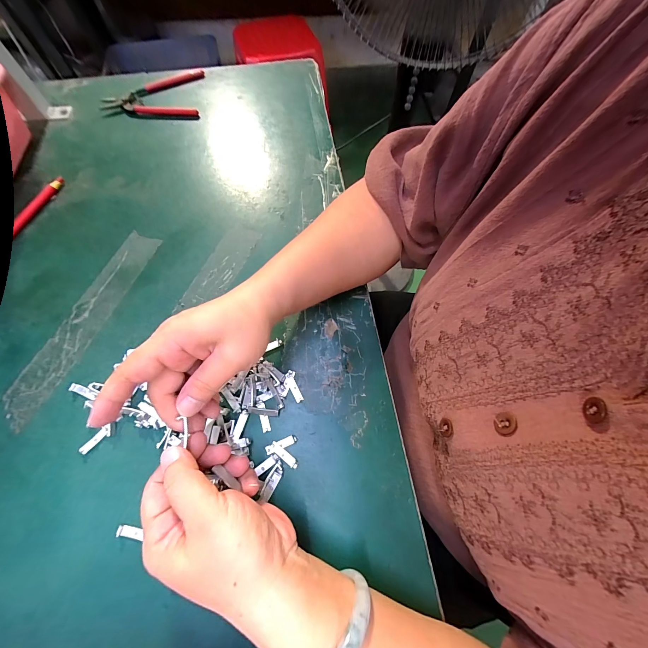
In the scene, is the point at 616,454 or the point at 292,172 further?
the point at 292,172

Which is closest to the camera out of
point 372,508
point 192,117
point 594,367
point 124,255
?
point 594,367

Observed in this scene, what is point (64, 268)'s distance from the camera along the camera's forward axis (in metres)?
0.330

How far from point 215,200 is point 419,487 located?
41.1 centimetres

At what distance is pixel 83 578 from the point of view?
222mm

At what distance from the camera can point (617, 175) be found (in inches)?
5.35

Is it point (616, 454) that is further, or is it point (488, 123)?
point (488, 123)

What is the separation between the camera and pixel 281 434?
258 millimetres

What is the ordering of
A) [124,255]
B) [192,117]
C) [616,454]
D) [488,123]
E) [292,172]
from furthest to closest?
[192,117], [292,172], [124,255], [488,123], [616,454]

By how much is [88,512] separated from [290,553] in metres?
0.192

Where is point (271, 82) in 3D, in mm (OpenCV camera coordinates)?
(-87, -402, 470)

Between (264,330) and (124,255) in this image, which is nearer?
(264,330)

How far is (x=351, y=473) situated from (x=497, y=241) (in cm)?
21.4

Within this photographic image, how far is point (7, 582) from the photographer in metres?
0.221

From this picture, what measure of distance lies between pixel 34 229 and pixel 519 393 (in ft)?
1.752

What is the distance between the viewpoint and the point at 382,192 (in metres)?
0.269

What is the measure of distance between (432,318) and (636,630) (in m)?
0.174

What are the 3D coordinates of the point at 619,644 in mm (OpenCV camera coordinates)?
(119, 129, 114)

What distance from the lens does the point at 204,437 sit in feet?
0.672

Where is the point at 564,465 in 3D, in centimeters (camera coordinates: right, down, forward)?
(11.6, 6.9, 13.7)

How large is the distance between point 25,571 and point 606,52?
0.499 metres

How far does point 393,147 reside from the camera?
0.272 meters

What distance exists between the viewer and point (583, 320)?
14.7 cm
